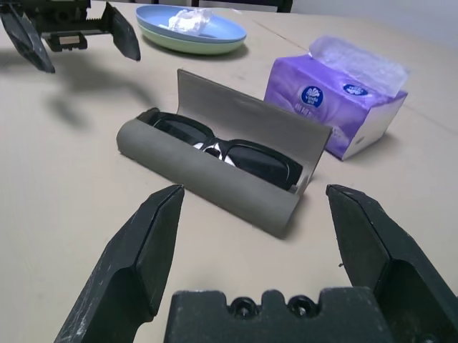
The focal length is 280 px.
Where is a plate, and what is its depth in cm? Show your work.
Location: (197, 48)
Edges: (144, 36), (234, 49)
Span in pixels = √((234 − 144)² + (49 − 36)²) = 91 px
Physical span ≈ 14.7 cm
Distance = focal length × physical span ÷ span in pixels = 280 × 14.7 ÷ 91 = 45.2 cm
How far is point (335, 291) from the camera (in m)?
0.064
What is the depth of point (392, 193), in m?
0.262
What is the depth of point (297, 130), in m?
0.250
